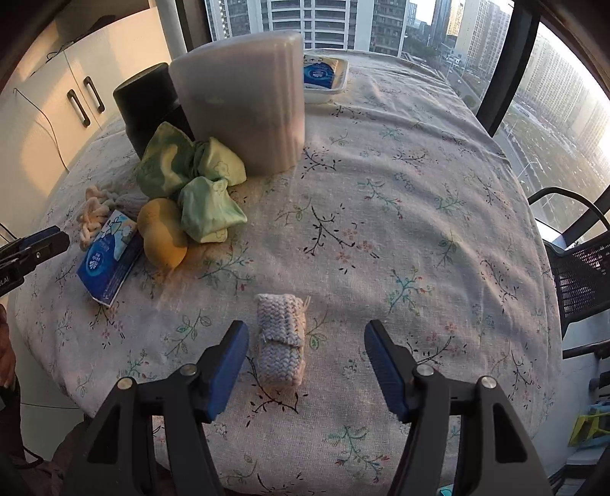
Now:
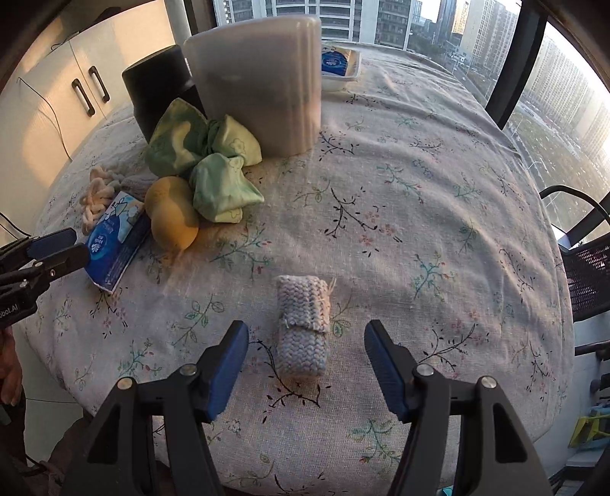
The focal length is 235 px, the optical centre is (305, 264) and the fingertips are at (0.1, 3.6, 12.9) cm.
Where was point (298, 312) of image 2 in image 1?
[275, 328]
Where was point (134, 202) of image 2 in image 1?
[128, 221]
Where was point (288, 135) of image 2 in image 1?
[270, 154]
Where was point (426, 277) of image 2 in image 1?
[402, 292]
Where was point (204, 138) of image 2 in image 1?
[191, 160]
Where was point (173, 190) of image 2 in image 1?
[163, 212]
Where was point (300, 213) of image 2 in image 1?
[281, 232]
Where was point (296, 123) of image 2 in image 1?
[278, 142]
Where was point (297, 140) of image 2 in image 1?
[280, 159]
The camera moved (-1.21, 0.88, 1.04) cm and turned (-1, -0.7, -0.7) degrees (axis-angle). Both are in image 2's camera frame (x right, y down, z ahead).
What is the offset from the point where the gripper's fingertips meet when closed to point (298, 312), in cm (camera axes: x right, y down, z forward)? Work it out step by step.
In image 1: (275, 328)
Lens distortion: small
Corrected for the turn = (275, 328) rotated by (1, 0.7, 0.7) degrees = (277, 323)
Parallax in x = 277 - 298 = -21 px
Pixels from centre = 277 - 305 = -28 px
Depth = (focal length * move right - pixels from centre * move ahead) / parallax = (235 * (-1.21) - (-28) * 1.04) / (-21) = (-284.35 - (-29.12)) / (-21) = -255.23 / (-21) = 12.2 cm
Right of the camera = (x - centre x) * depth / focal length = (298 - 305) * 12.2 / 235 = -0.4 cm
Down from the camera = (y - centre y) * depth / focal length = (312 - 264) * 12.2 / 235 = 2.5 cm
From the fingertips = (right, down, depth) - fingertips = (-0.4, 2.5, 12.2) - (0.1, 3.6, 12.9) = (-0.5, -1.1, -0.7) cm
Would closing now pinch that exact spot? maybe
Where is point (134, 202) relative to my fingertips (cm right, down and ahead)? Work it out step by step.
In image 1: (128, 221)
Lens distortion: too large to triangulate
Estimated depth: about 14.3 cm
Right of the camera: about -13.4 cm
Down from the camera: about -4.9 cm
From the fingertips = (right, down, depth) - fingertips = (-13.4, -4.9, 14.3) - (0.1, 3.6, 12.9) = (-13.5, -8.5, 1.4) cm
Would closing now pinch that exact spot? no
